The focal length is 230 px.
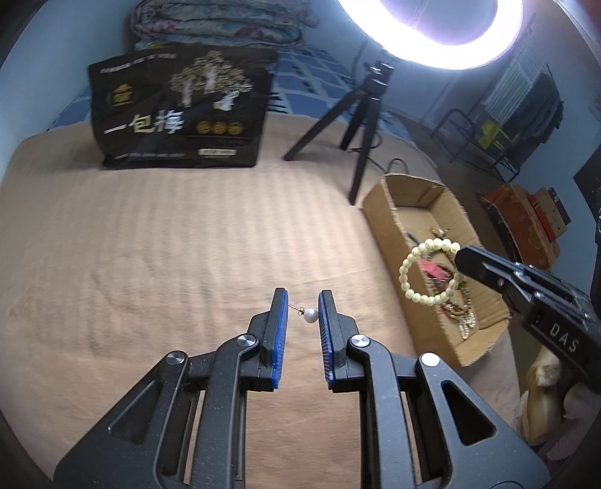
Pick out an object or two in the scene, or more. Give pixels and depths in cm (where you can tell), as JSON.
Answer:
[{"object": "bead bracelet", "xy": [428, 272]}, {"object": "cardboard box", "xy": [443, 331], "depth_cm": 18.7}, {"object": "pearl earring", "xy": [310, 315]}]

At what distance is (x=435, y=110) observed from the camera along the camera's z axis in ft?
5.38

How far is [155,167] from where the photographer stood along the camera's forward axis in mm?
260

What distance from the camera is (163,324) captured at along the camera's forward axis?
0.17 metres

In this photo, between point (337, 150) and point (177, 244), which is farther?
point (337, 150)

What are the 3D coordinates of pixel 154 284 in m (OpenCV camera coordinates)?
(-0.142, 0.046, 0.189)

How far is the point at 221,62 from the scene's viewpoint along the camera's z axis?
19.0cm

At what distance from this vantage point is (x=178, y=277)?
20.2cm

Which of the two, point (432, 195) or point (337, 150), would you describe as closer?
point (432, 195)

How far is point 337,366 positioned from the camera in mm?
71

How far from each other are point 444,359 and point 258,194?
29.3 centimetres

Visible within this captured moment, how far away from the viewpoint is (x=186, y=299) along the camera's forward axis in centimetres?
19.3

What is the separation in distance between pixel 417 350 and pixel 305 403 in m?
0.15

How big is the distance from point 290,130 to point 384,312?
1.084 feet

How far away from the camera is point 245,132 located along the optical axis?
0.27 meters

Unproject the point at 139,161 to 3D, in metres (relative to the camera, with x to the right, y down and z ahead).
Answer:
(-0.220, -0.103, 0.246)

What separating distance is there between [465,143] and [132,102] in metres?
1.91

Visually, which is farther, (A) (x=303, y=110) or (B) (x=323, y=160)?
(A) (x=303, y=110)
